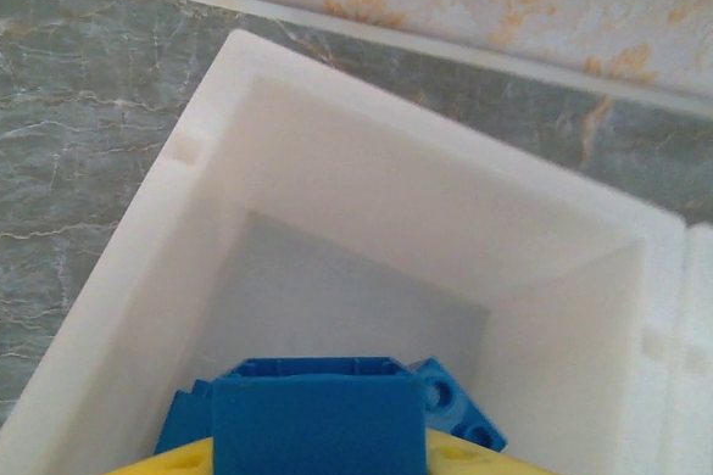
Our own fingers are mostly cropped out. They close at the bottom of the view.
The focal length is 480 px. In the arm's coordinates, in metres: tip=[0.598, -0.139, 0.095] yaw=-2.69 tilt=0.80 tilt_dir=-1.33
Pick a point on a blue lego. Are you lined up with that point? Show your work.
Blue lego: at (321, 431)
Where the gripper would land if lowered vertically: (323, 456)
Error right in the picture ≈ -0.005 m
Error up in the picture ≈ 0.004 m
Picture right, in the arm's axes = (cos(yaw), sin(yaw)) = (cos(-2.69), sin(-2.69)) = (-0.900, -0.436)
Picture up, in the arm's axes = (-sin(yaw), cos(yaw)) = (0.436, -0.900)
Move = error right × picture right + error up × picture up = -0.005 × (-0.900, -0.436) + 0.004 × (0.436, -0.900) = (0.006, -0.001) m
New position = tip + move = (0.598, -0.139) + (0.006, -0.001) = (0.604, -0.140) m
Length of the move = √(0.006² + (-0.001)²) = 0.006 m
Lined up (within 0.02 m)? 0.006 < 0.02, so yes
